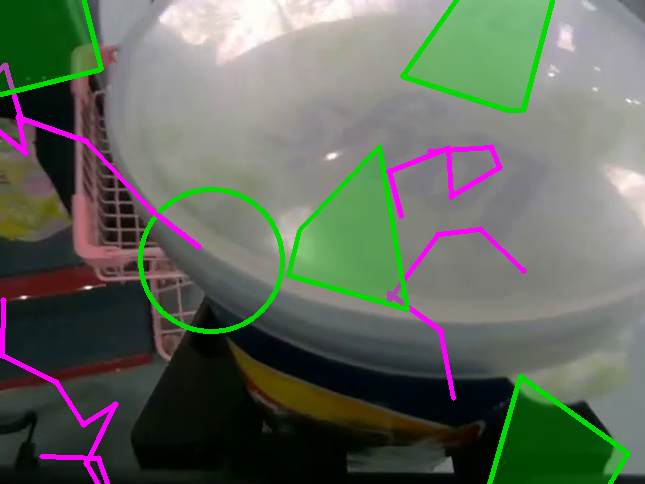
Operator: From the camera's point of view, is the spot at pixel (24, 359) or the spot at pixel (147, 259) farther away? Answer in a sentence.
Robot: The spot at pixel (24, 359) is the more distant one.
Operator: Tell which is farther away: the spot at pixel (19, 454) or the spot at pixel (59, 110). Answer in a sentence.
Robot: The more distant is the spot at pixel (19, 454).
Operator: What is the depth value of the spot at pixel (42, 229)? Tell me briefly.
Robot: Maybe 64 cm.
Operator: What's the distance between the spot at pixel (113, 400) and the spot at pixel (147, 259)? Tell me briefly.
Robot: Straight line: 70 cm.
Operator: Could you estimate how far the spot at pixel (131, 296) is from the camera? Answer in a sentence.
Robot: I'd estimate 101 cm.
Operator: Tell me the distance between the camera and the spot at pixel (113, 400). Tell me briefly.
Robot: Roughly 102 cm from the viewpoint.
